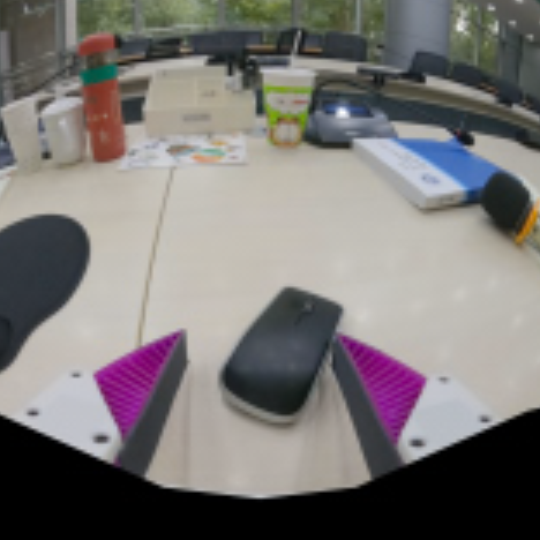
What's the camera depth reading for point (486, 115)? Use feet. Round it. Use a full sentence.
Point (486, 115) has a depth from the camera of 5 ft.
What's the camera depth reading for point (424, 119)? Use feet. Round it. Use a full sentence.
Point (424, 119) has a depth from the camera of 5 ft.
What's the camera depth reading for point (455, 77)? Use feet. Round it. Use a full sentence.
Point (455, 77) has a depth from the camera of 9 ft.
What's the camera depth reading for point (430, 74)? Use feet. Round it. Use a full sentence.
Point (430, 74) has a depth from the camera of 9 ft.
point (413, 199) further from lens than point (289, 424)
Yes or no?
yes
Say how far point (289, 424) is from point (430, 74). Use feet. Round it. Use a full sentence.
The 3D distance between point (289, 424) and point (430, 74) comes to 13 ft.
